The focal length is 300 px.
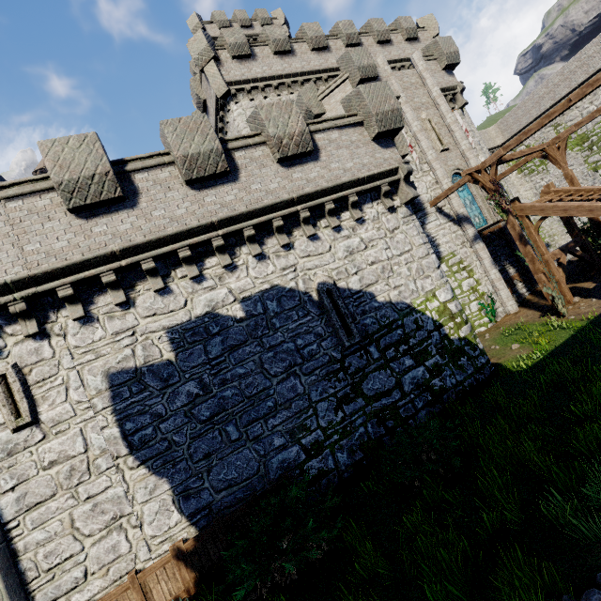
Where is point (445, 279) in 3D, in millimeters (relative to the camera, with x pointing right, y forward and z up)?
(5605, 11609, 816)

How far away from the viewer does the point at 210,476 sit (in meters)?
7.86

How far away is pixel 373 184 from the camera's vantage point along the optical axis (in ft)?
35.7

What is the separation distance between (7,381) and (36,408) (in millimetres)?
892

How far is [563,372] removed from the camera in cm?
897

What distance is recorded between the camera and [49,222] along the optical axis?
25.0 feet

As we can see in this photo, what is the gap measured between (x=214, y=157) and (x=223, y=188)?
867 millimetres

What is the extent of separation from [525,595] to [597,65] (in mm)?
43541

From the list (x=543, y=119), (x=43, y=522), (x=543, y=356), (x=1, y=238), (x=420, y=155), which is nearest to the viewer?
(x=43, y=522)

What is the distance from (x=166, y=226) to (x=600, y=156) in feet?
141

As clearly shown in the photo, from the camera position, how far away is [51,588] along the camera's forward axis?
6.52m

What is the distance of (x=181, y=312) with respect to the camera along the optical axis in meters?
8.52

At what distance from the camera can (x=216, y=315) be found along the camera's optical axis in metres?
8.77

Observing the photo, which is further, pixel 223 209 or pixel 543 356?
pixel 543 356

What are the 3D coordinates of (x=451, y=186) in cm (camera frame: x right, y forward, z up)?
(801, 1596, 606)

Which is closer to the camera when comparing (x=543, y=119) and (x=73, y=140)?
(x=73, y=140)

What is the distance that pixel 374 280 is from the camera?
10.5 metres

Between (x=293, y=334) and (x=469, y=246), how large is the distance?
13.8 m

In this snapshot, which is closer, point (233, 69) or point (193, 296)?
point (193, 296)

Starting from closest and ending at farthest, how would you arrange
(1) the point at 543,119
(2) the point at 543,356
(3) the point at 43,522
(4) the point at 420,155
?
(3) the point at 43,522 → (2) the point at 543,356 → (1) the point at 543,119 → (4) the point at 420,155

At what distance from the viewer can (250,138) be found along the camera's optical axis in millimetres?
9875

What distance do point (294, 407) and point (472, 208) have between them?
674 inches

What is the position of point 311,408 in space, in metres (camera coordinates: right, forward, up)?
(0.32, 8.97, -3.24)
